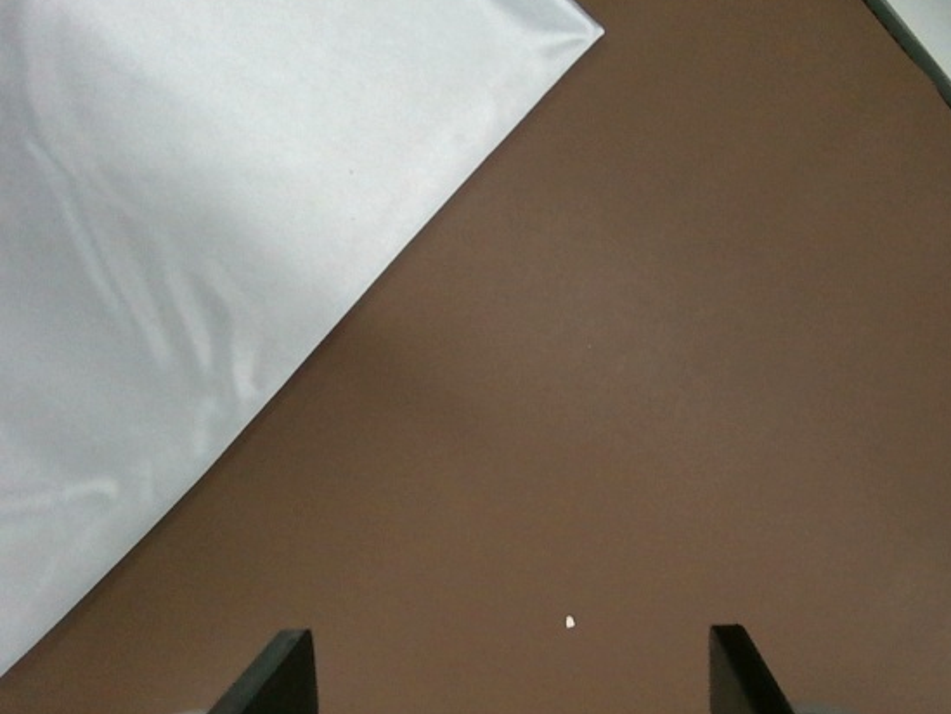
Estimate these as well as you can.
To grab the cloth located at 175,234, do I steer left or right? left
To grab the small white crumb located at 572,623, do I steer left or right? right
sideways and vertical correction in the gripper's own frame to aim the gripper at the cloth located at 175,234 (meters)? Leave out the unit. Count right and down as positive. -0.259, -0.135
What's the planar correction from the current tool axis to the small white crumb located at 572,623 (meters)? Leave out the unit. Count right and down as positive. 0.026, 0.180
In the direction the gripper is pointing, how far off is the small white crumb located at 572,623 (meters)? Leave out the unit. 0.382
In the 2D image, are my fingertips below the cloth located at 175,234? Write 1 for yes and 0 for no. 1
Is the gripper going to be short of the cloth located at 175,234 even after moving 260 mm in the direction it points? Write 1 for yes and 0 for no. 1
